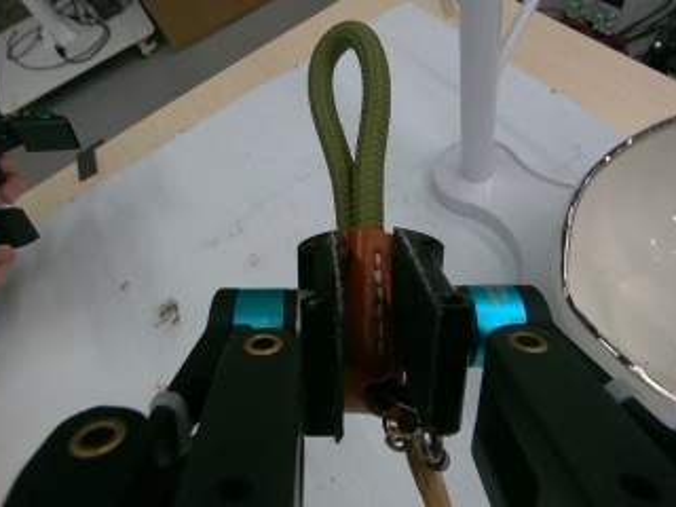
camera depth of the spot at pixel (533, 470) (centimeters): 5.7
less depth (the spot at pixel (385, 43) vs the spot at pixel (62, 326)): spot at pixel (62, 326)
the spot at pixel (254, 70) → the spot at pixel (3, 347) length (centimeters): 35.5
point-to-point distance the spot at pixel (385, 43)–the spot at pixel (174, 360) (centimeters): 33.9
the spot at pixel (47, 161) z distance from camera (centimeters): 156.0
